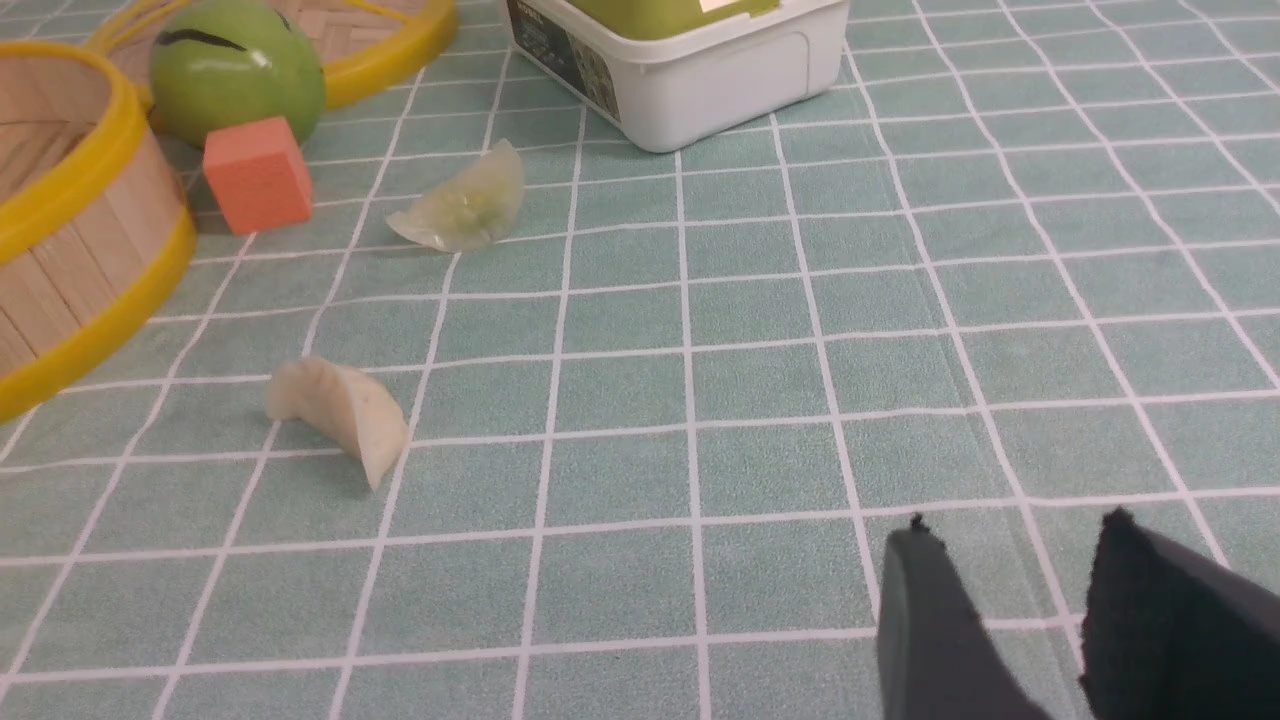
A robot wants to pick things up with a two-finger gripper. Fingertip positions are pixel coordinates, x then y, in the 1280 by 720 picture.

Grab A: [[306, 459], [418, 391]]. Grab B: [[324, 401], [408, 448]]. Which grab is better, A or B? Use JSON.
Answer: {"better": "A", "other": "finger_hits_object"}

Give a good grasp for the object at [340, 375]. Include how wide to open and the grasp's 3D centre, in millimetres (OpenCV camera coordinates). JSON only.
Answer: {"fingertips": [[298, 455], [399, 378]], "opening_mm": 44, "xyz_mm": [-107, 13, 316]}

